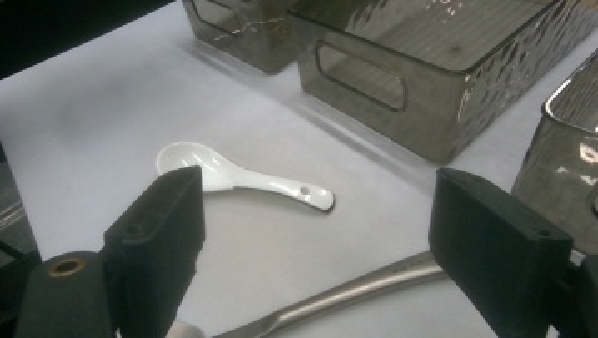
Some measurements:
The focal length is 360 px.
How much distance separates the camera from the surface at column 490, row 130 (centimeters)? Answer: 26.8 centimeters
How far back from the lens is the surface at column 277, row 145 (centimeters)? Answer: 29.0 centimeters
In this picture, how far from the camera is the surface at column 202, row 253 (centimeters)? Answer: 23.2 centimeters
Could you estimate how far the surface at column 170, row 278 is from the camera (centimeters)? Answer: 7.6 centimeters
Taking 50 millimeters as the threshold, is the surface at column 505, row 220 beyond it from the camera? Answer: yes
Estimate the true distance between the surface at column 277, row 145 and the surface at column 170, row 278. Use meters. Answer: 0.219 meters
